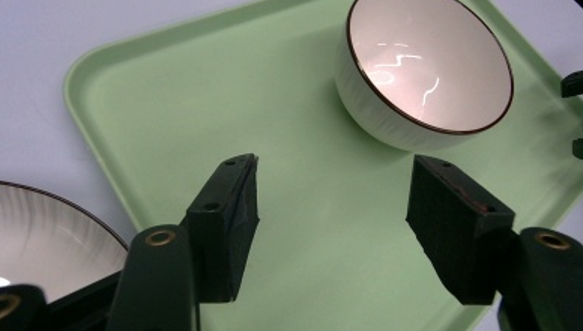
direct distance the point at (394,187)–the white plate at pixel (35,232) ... 263 mm
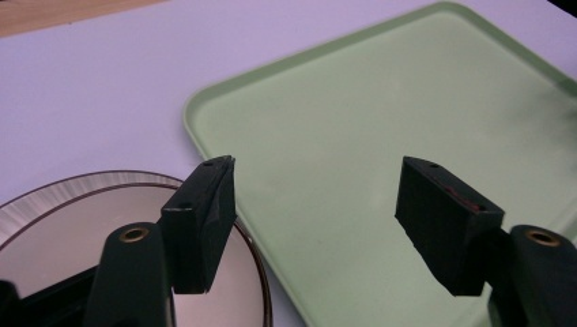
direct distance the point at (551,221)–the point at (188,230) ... 369 mm
